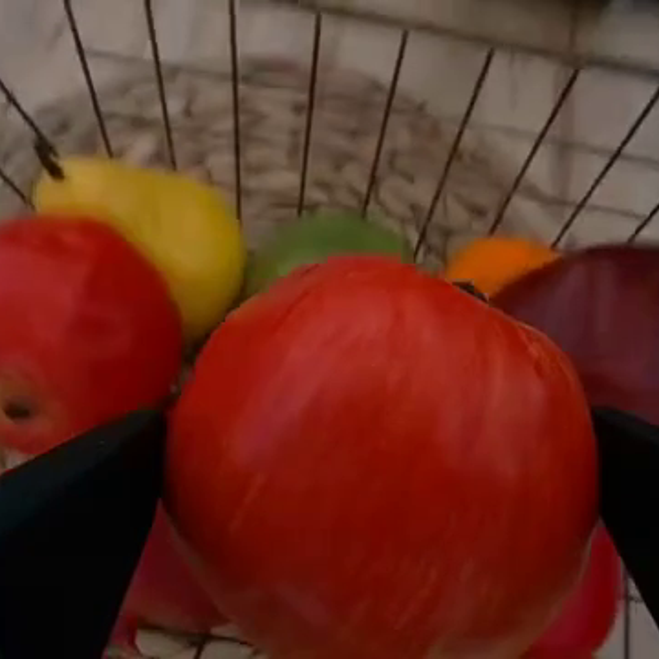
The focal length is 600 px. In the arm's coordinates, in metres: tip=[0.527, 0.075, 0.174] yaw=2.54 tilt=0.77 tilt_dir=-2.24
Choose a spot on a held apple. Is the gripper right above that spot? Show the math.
Held apple: at (381, 478)
Where the gripper would land: (386, 438)
Offset right in the picture ≈ -0.005 m
Offset up in the picture ≈ -0.013 m
Picture right, in the arm's axes = (cos(yaw), sin(yaw)) = (cos(2.54), sin(2.54)) = (-0.824, 0.566)
Picture up, in the arm's axes = (-sin(yaw), cos(yaw)) = (-0.566, -0.824)
Move = offset right × picture right + offset up × picture up = -0.005 × (-0.824, 0.566) + (-0.013) × (-0.566, -0.824) = (0.011, 0.008) m
Target = tip + move = (0.527, 0.075) + (0.011, 0.008) = (0.538, 0.083) m
Length of the move = √(0.011² + 0.008²) = 0.014 m
Lined up (within 0.02 m)? 0.014 < 0.02, so yes
